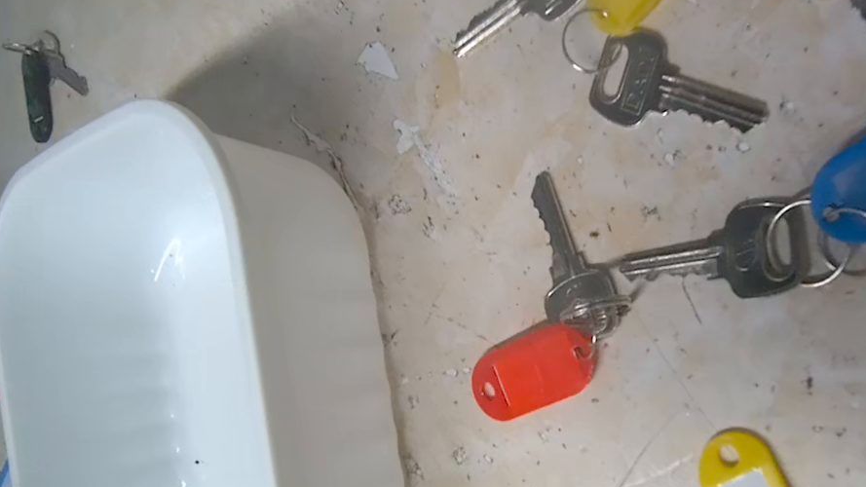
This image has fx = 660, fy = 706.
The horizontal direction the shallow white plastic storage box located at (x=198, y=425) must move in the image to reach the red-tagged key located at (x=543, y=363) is right.
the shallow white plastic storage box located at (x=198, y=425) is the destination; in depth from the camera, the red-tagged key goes farther
